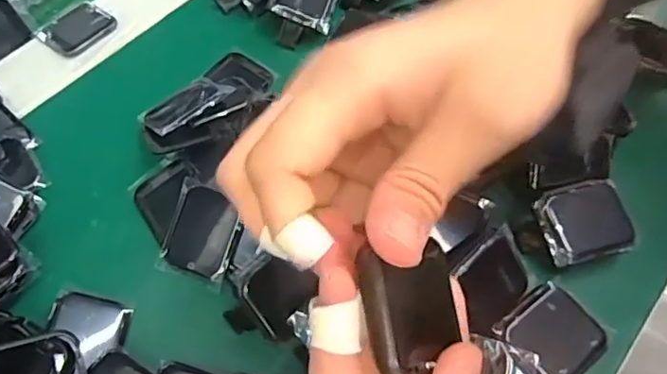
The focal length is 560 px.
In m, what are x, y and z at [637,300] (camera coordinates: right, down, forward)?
(0.140, 0.054, 0.281)

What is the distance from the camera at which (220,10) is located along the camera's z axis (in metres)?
0.34

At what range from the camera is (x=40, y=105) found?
0.28 meters

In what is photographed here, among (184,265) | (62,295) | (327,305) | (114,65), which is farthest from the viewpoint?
(114,65)

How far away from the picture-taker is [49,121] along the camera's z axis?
281 mm

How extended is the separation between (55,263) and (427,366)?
0.17 meters

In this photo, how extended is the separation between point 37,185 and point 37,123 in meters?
0.04

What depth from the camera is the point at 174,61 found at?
12.52 inches

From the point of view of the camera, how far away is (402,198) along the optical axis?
162mm

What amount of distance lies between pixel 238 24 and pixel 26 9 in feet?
0.42

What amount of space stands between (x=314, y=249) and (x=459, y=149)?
5.0 cm

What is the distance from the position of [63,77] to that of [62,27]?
36 millimetres

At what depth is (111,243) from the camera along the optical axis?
0.824 ft

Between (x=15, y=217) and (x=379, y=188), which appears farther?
(x=15, y=217)

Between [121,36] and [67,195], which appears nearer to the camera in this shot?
[67,195]

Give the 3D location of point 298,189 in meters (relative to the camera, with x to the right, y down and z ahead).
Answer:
(-0.010, 0.001, 0.162)

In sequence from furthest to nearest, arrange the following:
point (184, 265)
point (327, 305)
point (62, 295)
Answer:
point (184, 265) → point (62, 295) → point (327, 305)

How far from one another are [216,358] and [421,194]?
12.3cm

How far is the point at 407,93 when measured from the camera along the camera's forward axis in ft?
0.54

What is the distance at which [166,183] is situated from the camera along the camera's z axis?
26.8 centimetres

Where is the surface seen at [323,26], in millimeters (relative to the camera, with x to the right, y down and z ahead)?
(-7, -92, 329)

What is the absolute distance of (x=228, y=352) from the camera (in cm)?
23.4

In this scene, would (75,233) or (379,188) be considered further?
(75,233)
